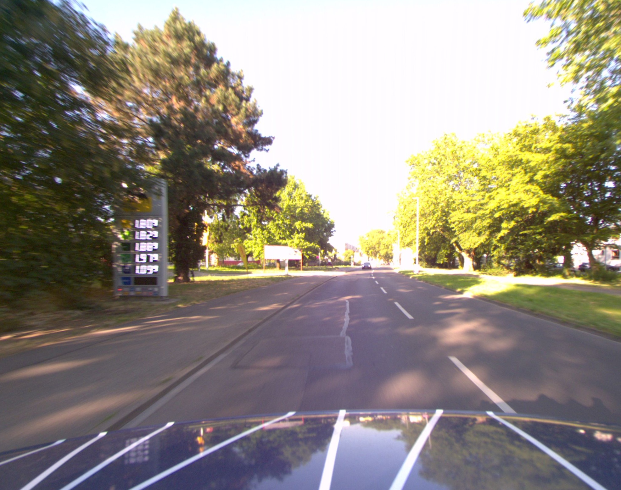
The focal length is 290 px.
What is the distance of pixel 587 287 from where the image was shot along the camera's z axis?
1256 centimetres

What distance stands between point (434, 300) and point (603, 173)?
77.8 feet

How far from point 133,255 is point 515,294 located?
44.9ft

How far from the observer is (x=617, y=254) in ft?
123

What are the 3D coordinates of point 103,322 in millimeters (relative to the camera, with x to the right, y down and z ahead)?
(-5016, 1954, 7593)

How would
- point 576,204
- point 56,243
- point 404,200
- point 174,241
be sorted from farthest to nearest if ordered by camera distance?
point 404,200 → point 576,204 → point 174,241 → point 56,243

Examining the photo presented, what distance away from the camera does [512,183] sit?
20708 mm

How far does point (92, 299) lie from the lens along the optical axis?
1122cm

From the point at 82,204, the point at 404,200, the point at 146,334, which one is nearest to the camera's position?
the point at 146,334

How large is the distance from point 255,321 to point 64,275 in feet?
18.7

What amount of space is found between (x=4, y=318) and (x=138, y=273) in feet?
11.5

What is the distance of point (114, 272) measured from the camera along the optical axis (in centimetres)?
1046

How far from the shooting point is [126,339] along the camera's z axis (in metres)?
6.17

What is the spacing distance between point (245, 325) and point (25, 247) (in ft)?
18.0

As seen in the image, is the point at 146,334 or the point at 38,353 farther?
the point at 146,334

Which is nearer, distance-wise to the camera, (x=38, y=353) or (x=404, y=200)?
(x=38, y=353)

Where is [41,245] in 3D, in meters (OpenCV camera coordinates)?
(-6.57, 0.06, 7.98)

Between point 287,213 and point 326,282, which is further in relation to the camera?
point 287,213

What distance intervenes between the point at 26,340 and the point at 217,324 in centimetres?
349

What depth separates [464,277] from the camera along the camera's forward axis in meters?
18.8

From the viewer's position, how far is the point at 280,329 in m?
7.02

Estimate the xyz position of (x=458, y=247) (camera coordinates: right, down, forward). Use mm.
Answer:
(24317, 468, 44144)

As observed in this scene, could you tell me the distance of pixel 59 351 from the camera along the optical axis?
17.7 feet
